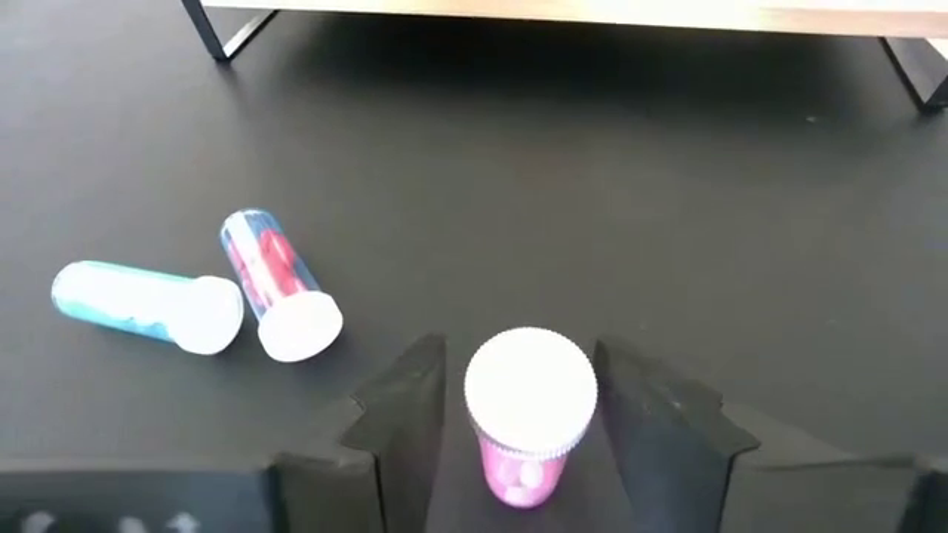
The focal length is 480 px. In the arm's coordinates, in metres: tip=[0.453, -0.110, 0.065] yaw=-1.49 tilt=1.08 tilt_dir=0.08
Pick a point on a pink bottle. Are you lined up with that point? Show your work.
Pink bottle: at (531, 391)
Going straight down, the gripper lands at: (522, 354)
Error right in the image ≈ 0.000 m
Error up in the image ≈ -0.014 m
Image right, in the arm's axes = (cos(yaw), sin(yaw)) = (cos(-1.49), sin(-1.49)) = (0.081, -0.997)
Image up, in the arm's axes = (-sin(yaw), cos(yaw)) = (0.997, 0.081)
Move = error right × image right + error up × image up = 0.000 × (0.081, -0.997) + (-0.014) × (0.997, 0.081) = (-0.014, -0.001) m
Target = tip + move = (0.453, -0.110) + (-0.014, -0.001) = (0.439, -0.111) m
Length of the move = √((-0.014)² + (-0.001)²) = 0.014 m
Lined up (within 0.02 m)? 0.014 < 0.02, so yes
